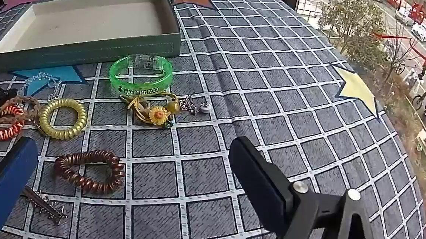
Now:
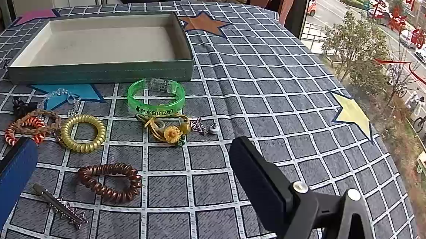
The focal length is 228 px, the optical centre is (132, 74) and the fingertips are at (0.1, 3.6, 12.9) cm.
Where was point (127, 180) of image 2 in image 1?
[109, 169]
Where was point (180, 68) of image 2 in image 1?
[167, 43]
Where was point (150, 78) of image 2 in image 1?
[135, 54]
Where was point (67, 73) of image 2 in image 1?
[49, 55]
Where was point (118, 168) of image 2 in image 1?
[98, 156]
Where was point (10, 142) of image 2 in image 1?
out of view
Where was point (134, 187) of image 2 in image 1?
[116, 176]
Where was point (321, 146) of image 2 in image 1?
[326, 124]
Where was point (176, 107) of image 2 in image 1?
[163, 84]
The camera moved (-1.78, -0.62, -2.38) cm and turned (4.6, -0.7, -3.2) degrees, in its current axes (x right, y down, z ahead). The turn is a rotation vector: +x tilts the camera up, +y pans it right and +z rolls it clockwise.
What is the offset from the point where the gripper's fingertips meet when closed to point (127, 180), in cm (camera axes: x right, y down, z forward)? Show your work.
Match in image 1: (109, 169)
Lens distortion: too large to triangulate
Estimated depth ≈ 20.6 cm
Right of the camera ≈ -0.4 cm
Down from the camera ≈ 10.4 cm
From the fingertips = (right, down, depth) - fingertips = (-0.4, 10.4, 20.6) - (0.1, 3.6, 12.9) = (-0.5, 6.8, 7.7) cm
Is that point where the fingertips would close? no
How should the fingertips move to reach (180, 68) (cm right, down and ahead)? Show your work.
Match in image 1: (167, 43)
Lens distortion: small
With the camera's turn undone = (167, 43) rotated by (-4.6, 0.7, 3.2) degrees = (171, 63)
Disparity in x = 171 - 180 = -9 px, too small to triangulate
Estimated depth ≈ 32.0 cm
Right of the camera ≈ 6.9 cm
Down from the camera ≈ -0.8 cm
From the fingertips = (right, down, depth) - fingertips = (6.9, -0.8, 32.0) - (0.1, 3.6, 12.9) = (6.8, -4.4, 19.1) cm
Is that point where the fingertips would close? no
